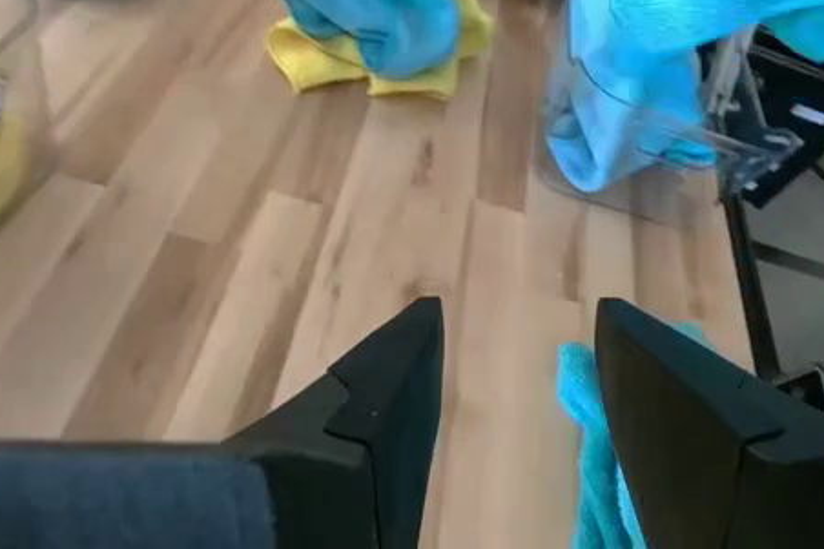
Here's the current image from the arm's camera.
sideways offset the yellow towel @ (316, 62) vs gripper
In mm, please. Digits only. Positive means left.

+132

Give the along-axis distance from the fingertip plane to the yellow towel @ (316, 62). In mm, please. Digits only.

373

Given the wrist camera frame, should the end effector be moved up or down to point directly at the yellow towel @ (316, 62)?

up

